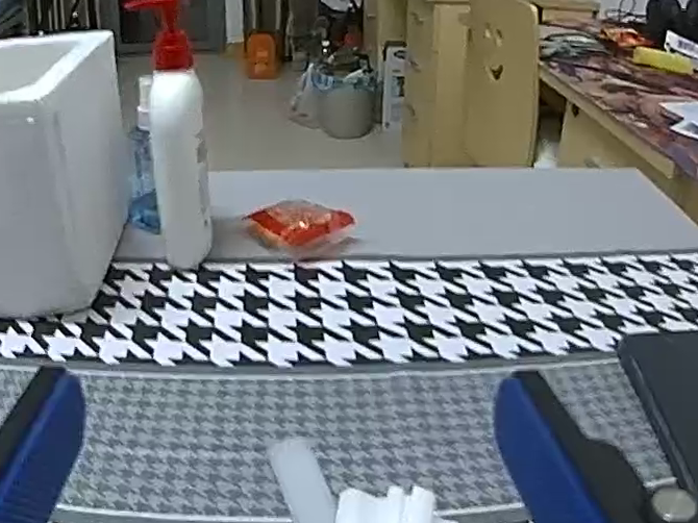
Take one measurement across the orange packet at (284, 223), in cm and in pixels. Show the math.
True size ≈ 8.3 cm
Edge pixels: (247, 215), (347, 237)
Size in pixels = √((347 - 247)² + (237 - 215)²) = 102 px
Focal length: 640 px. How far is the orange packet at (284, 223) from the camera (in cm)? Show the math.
Depth = focal length · true size / size in pixels = 640 · 8.3 / 102 = 52.1 cm
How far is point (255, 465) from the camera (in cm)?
31.1
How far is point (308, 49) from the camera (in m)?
3.55
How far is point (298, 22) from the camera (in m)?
3.48
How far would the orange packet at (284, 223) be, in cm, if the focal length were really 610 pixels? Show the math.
Depth = focal length · true size / size in pixels = 610 · 8.3 / 102 = 49.6 cm
